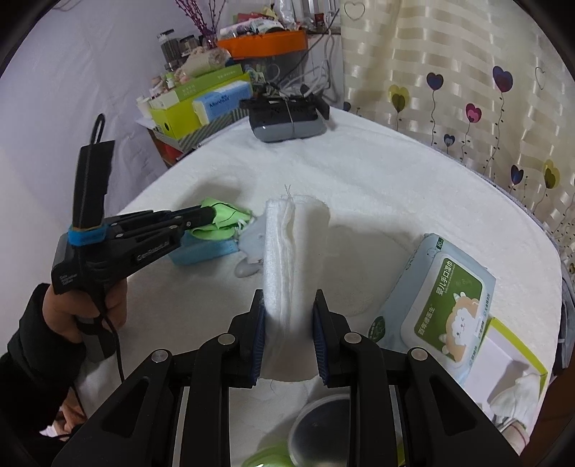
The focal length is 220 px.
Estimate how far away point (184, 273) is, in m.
0.25
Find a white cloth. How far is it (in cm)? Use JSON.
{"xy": [296, 226], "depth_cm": 10.7}
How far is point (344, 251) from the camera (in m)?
0.24
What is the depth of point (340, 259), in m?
0.23
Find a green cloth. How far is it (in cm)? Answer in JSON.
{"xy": [222, 229], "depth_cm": 23.4}
